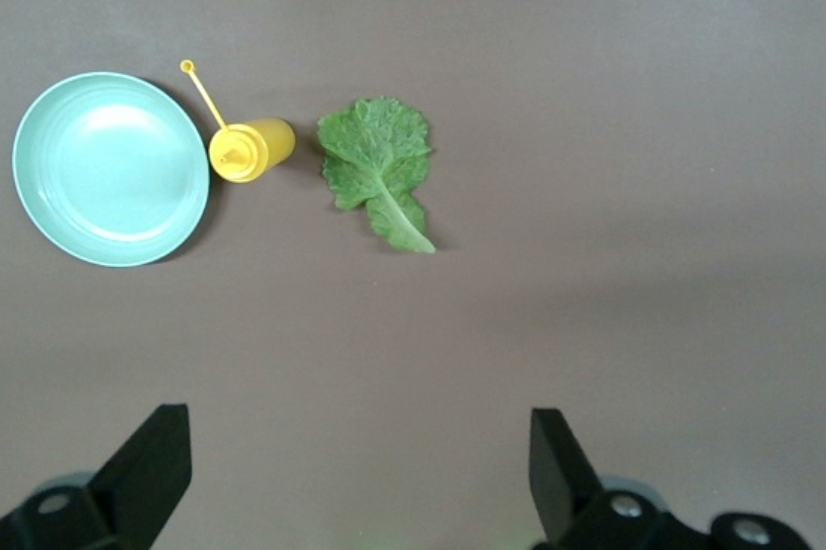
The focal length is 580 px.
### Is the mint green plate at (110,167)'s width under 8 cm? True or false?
false

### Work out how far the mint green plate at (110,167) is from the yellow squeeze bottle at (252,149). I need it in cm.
around 23.7 cm

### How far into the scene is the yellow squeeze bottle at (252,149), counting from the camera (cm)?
around 45.8 cm

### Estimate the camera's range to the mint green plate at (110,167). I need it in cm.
around 60.3 cm

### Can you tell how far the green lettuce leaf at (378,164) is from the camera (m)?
around 0.589 m

